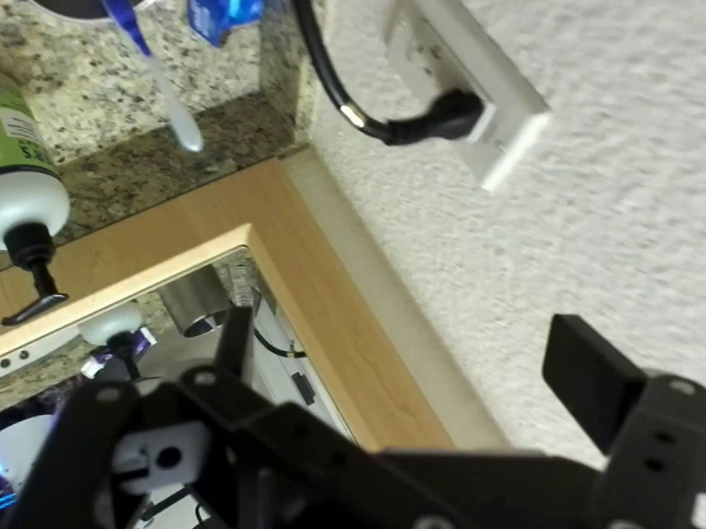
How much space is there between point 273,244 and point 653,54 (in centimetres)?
33.1

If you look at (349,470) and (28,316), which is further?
(28,316)

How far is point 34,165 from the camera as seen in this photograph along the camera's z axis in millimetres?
337

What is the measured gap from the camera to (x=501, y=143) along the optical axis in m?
0.289

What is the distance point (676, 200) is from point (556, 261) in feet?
0.271

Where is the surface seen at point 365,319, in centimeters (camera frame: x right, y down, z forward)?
(1.0, 4.7, 46.4)

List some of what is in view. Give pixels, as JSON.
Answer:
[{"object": "cord", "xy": [375, 130]}]

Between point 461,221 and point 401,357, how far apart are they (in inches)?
5.69

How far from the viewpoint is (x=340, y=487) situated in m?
0.077

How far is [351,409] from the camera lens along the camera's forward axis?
43.3 centimetres

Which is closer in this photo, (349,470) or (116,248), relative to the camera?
(349,470)

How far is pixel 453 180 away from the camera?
356 mm

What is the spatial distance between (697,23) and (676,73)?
1.8 centimetres

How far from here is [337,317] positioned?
0.462 metres

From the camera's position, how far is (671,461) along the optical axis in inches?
3.56

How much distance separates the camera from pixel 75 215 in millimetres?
468

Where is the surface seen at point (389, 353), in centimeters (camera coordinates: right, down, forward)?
(3.0, 7.5, 45.6)

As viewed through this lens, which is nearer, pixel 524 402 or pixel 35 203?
pixel 35 203
